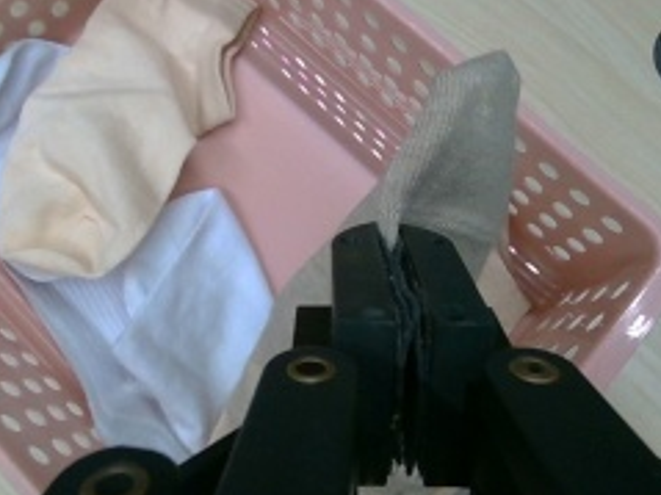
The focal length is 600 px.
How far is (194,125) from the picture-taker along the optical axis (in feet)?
0.962

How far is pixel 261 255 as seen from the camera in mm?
286

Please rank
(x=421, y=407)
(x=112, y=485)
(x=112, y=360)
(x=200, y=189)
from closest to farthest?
1. (x=112, y=485)
2. (x=421, y=407)
3. (x=112, y=360)
4. (x=200, y=189)

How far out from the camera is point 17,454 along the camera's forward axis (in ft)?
0.647

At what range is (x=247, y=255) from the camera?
0.915 feet

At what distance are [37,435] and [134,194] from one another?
3.93 inches

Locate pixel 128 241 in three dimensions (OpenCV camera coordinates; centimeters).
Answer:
(-8.3, -0.2, 24.8)

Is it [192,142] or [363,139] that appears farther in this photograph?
[363,139]

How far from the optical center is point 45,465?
20.4cm

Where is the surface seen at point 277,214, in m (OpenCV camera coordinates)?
(-0.025, -0.016, 0.290)

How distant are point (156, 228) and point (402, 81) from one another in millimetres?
126

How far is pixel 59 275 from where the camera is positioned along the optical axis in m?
0.254

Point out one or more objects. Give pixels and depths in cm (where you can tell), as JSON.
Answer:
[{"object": "peach sock", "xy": [114, 125], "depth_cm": 26.4}, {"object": "basket", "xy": [604, 230], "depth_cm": 22.5}, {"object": "grey-brown sock", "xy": [460, 156]}]

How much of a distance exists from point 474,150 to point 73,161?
190 millimetres

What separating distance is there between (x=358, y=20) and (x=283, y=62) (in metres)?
0.066

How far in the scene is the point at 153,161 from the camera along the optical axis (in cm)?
26.6

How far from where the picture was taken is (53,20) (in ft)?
0.960

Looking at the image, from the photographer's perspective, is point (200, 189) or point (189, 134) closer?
point (189, 134)
